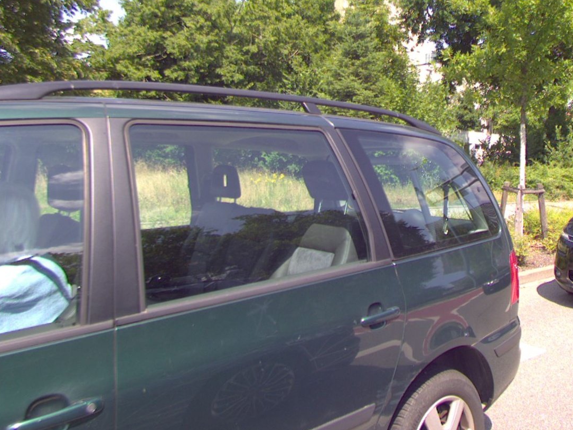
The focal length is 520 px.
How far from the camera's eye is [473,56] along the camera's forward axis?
8085 millimetres

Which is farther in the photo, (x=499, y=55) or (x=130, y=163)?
(x=499, y=55)

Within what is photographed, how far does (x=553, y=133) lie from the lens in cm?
2475

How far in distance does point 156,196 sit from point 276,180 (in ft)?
1.33

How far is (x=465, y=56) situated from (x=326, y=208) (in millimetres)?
5591

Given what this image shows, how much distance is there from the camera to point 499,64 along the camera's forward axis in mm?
8086

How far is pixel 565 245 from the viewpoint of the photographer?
19.3 ft

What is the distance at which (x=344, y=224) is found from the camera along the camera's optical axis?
147 inches

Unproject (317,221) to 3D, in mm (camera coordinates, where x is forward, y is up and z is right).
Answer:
(3622, -37, 215)

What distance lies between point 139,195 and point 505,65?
7.93 meters

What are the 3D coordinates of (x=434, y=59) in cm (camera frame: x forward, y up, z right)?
(869, 259, 255)

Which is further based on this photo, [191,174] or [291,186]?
[291,186]

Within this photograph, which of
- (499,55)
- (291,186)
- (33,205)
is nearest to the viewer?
(33,205)

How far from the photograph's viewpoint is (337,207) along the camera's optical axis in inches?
148

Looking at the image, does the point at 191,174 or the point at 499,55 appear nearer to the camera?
the point at 191,174

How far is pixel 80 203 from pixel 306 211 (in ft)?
5.44

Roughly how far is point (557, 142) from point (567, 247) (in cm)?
2098

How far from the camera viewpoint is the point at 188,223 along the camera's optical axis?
3278 mm

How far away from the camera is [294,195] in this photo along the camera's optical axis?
83.3 inches

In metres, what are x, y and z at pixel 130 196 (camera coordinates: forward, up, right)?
(1.84, 0.06, -0.52)

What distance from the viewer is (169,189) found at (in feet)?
5.68

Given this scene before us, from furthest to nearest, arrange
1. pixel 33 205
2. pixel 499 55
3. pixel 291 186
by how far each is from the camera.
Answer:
1. pixel 499 55
2. pixel 291 186
3. pixel 33 205

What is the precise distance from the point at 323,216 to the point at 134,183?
200 centimetres
